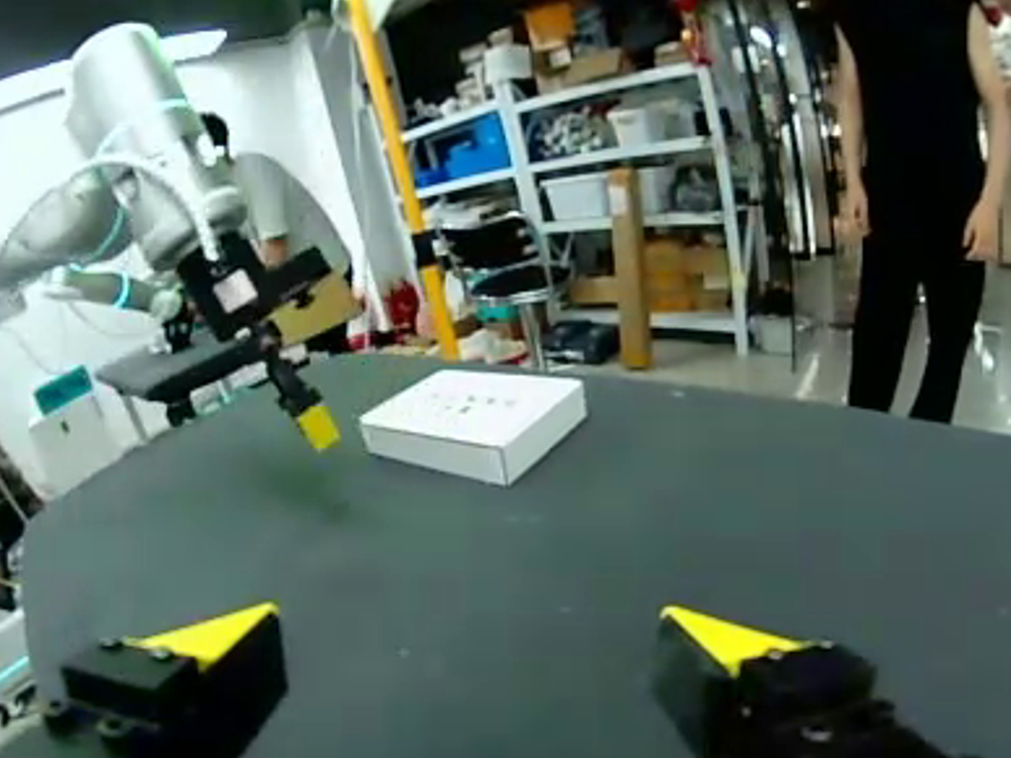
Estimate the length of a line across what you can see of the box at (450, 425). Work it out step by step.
Real size: about 22.3 cm
Edges: (360, 419), (568, 434)
Size in the image = sqrt((568 - 360)^2 + (434 - 419)^2) = 209 px
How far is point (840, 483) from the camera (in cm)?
35.4
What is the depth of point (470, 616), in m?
0.34
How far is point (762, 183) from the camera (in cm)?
237.6
